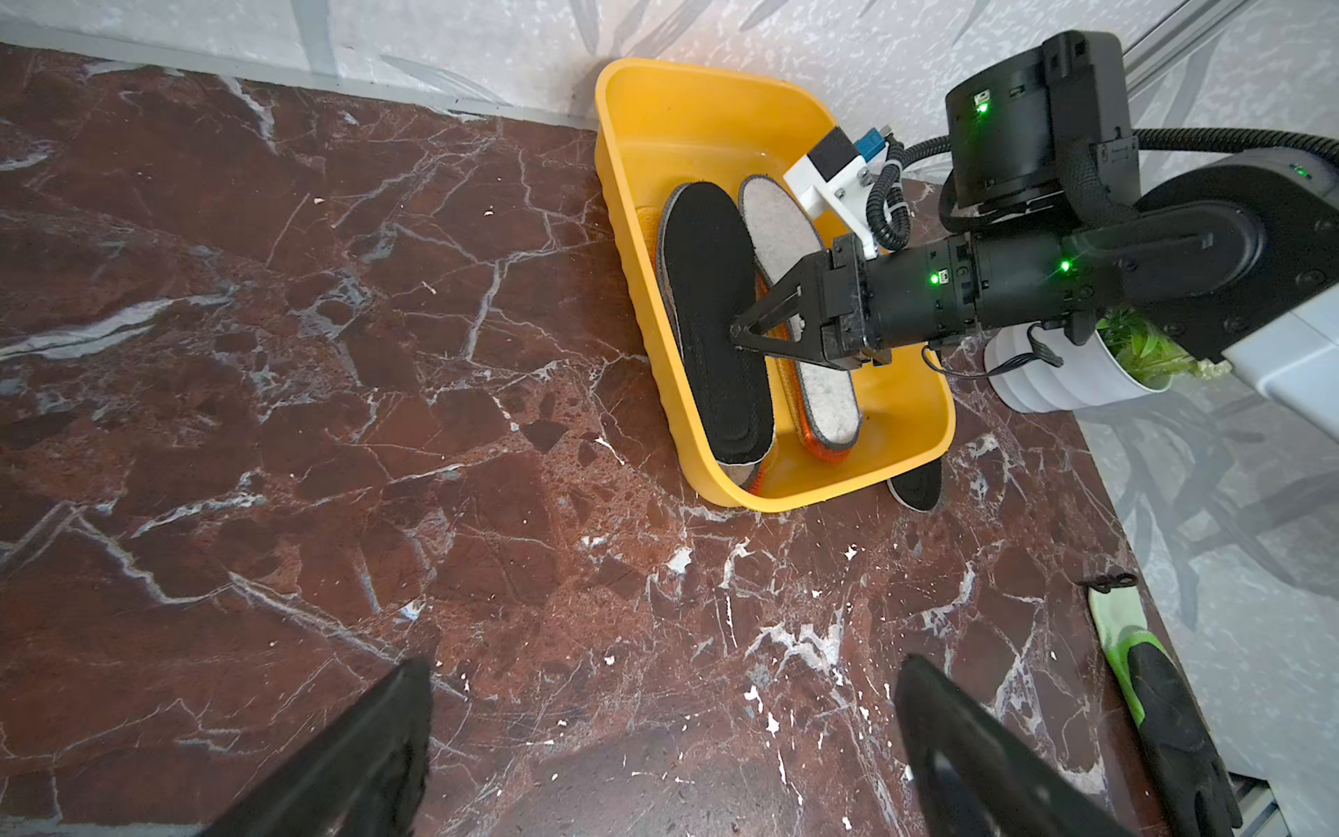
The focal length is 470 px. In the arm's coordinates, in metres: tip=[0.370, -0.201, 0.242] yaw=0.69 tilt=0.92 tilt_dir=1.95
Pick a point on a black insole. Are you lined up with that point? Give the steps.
Black insole: pixel (704, 251)
Spot straight below the gripper: (530, 642)
Offset right in the image ≈ 0.104 m
Offset up in the image ≈ 0.276 m
Image right, in the arm's axes = (cos(yaw), sin(yaw)) = (cos(0.69), sin(0.69)) = (0.771, 0.637)
Image up, in the arm's axes = (-sin(yaw), cos(yaw)) = (-0.637, 0.771)
Move = offset right × image right + offset up × image up = 0.104 × (0.771, 0.637) + 0.276 × (-0.637, 0.771) = (-0.096, 0.279) m
New position = tip + move = (0.370, -0.201) + (-0.096, 0.279) = (0.274, 0.078) m
Distance to move = √((-0.096)² + 0.279²) = 0.295 m
Lined up (within 0.02 m)? 0.295 ≥ 0.02, so no
